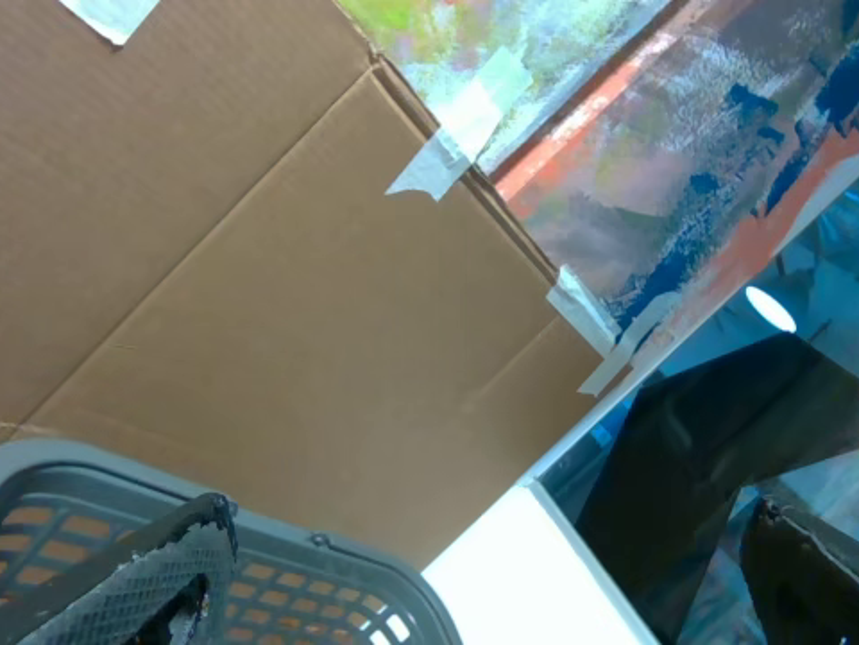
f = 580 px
Q: What's the distance from the claw tips to the grey basket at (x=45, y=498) (centimeters)?
A: About 38.1 cm.
